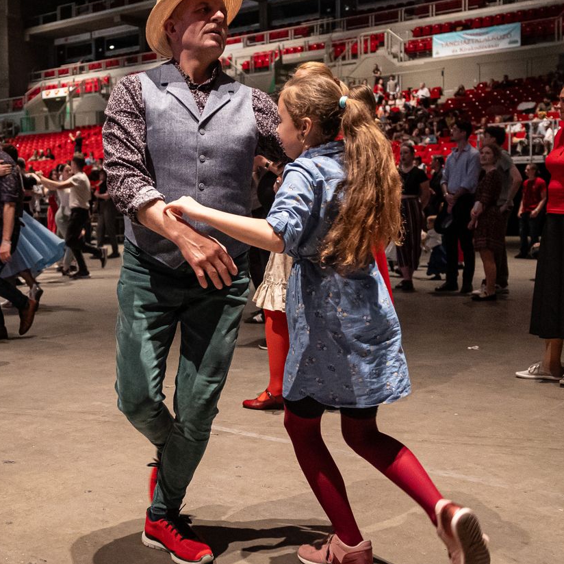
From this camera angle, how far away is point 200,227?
225 cm

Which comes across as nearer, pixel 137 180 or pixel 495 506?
pixel 137 180

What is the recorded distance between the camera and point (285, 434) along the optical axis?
11.8 ft

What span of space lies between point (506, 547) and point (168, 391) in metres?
2.47

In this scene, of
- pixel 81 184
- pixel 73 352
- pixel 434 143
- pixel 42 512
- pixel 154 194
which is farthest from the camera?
pixel 434 143

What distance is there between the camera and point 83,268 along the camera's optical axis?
33.3 feet

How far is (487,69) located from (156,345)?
1985 centimetres

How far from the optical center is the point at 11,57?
103ft

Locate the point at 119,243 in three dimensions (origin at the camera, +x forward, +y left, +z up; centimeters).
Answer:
(1674, 343, 82)

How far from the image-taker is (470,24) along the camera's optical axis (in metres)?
21.3

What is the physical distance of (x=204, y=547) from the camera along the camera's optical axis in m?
2.35

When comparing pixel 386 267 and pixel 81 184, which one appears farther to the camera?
pixel 81 184

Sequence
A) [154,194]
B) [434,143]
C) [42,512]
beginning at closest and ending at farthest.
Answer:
[154,194], [42,512], [434,143]

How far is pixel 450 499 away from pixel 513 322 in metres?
3.90

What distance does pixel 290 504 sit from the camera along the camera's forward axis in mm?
2812

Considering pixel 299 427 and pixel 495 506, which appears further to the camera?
pixel 495 506

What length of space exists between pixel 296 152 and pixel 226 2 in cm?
59

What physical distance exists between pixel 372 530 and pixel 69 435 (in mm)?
1601

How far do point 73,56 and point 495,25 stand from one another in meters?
20.4

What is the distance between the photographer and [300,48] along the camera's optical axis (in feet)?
78.2

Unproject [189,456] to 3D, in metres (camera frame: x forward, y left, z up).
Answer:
(2.37, 0.28, -0.52)

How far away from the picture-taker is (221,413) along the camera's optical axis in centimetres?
397

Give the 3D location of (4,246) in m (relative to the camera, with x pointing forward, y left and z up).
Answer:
(5.60, 1.97, 0.25)
